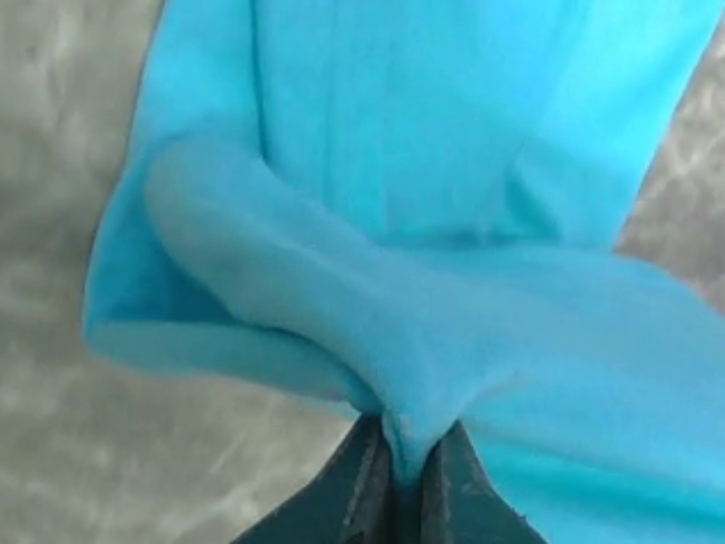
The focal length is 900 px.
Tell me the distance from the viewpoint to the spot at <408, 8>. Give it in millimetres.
roughly 283 millimetres

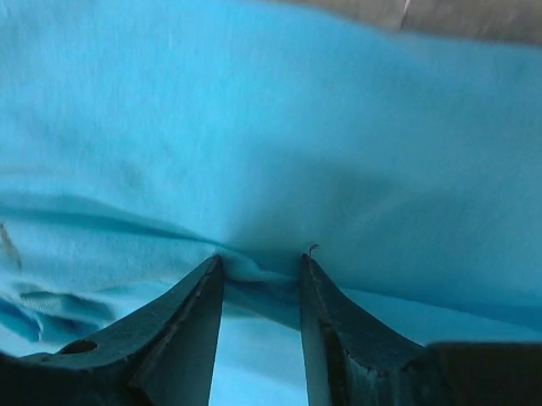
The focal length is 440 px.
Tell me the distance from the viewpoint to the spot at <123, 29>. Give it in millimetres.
roughly 119 millimetres

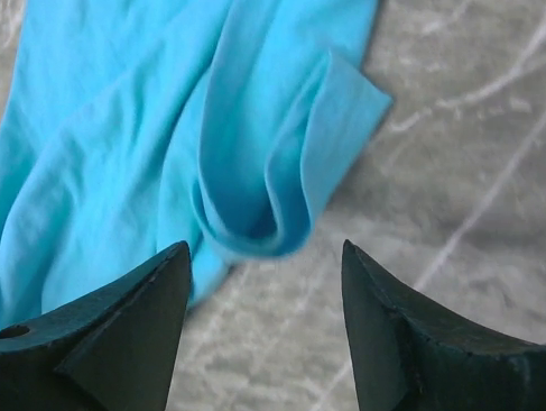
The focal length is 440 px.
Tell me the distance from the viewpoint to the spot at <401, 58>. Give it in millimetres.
roughly 194 millimetres

